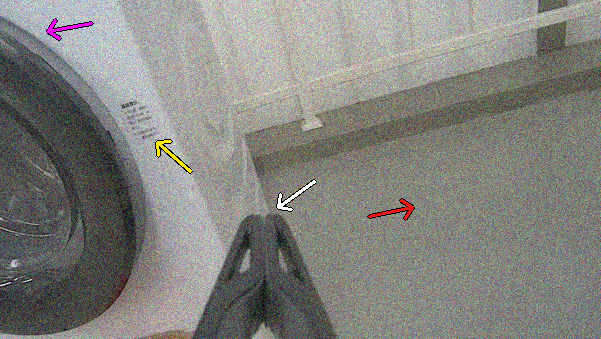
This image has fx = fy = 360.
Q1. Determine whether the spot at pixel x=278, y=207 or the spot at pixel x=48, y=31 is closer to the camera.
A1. The spot at pixel x=48, y=31, I think.

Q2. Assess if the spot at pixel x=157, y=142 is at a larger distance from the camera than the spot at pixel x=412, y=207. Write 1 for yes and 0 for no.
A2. 0

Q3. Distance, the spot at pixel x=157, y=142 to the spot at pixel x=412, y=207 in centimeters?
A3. It's about 69.9 cm.

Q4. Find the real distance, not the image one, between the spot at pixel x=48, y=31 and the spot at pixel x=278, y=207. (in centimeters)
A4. 81.5 cm or so.

